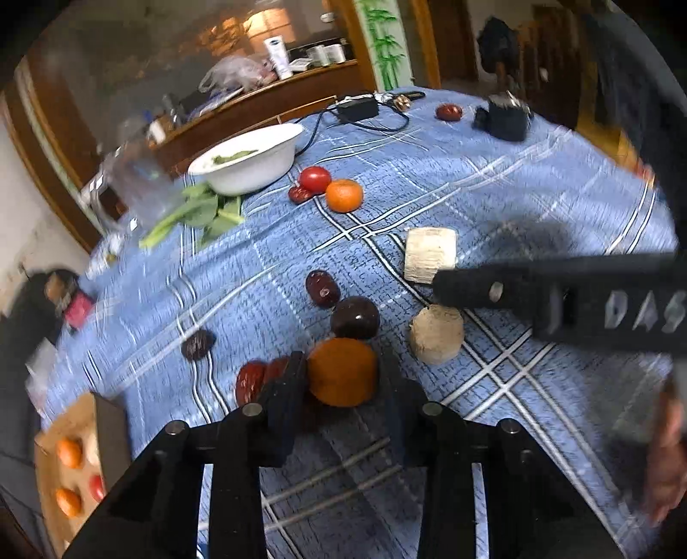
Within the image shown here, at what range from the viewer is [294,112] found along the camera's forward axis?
0.703 m

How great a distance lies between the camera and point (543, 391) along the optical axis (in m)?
0.102

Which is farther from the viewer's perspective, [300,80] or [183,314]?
[300,80]

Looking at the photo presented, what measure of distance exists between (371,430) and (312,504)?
0.165 feet

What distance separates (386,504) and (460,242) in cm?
16.8

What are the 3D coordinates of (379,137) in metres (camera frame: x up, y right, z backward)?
(0.207, 0.051, -0.314)

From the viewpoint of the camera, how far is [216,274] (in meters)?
0.213

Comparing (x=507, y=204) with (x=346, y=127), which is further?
(x=346, y=127)

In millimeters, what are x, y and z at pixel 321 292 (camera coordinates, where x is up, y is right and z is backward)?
(-2, -13, -161)

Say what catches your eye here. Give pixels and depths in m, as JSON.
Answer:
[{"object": "dates", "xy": [251, 381], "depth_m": 0.130}, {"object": "orange", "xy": [342, 372], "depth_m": 0.109}]

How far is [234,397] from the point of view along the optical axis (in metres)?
0.143

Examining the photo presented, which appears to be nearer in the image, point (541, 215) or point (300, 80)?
point (541, 215)

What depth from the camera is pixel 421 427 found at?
2.82 inches

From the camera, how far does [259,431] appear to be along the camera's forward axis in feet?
0.225

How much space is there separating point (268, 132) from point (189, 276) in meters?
0.232

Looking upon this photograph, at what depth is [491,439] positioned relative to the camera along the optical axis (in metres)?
0.061

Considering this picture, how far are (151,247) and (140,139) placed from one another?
0.155m

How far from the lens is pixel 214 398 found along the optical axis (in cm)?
14.5
